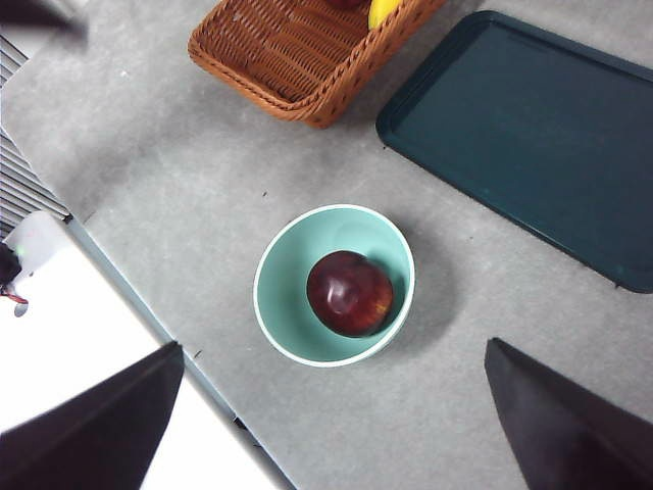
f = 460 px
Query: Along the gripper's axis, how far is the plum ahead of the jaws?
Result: About 18.0 cm, forward only.
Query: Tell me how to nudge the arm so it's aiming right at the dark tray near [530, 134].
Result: Approximately 15.9 cm to the right and 1.9 cm up.
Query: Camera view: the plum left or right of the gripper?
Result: Right, no doubt.
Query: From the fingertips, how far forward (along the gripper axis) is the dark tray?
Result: 28.0 cm.
